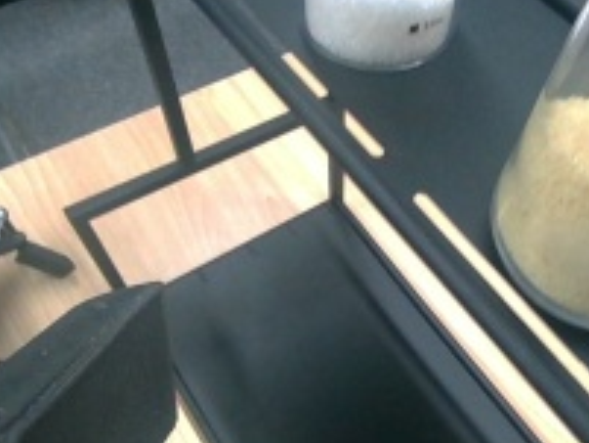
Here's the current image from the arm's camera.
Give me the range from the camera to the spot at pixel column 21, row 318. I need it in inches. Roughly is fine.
I'd say 22 inches.
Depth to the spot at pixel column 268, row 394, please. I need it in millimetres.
It's roughly 484 millimetres from the lens.
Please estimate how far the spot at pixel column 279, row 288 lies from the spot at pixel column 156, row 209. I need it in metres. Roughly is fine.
About 0.14 metres.
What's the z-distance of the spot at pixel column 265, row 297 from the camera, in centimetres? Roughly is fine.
Roughly 53 centimetres from the viewpoint.
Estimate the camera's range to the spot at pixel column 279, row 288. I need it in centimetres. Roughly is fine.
The camera is 54 centimetres from the spot at pixel column 279, row 288.
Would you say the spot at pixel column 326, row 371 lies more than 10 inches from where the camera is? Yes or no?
yes
